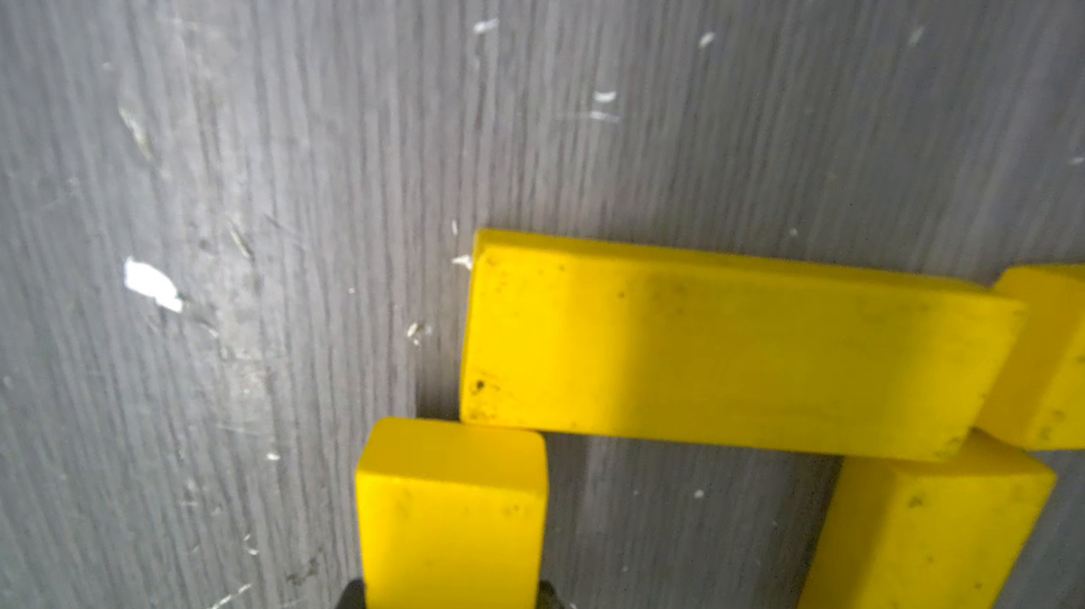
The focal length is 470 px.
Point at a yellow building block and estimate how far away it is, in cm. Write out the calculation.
Position in the image: (619, 341)
Endpoints: (467, 325), (993, 379)
Apparent span = sqrt((993 - 467)^2 + (379 - 325)^2) = 529 px
Real span: about 8.5 cm
Distance from the camera = focal length * real span / apparent span = 470 * 8.5 / 529 = 7.6 cm
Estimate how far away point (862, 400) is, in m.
0.08
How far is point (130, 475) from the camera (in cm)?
9.9
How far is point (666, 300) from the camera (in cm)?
7.2
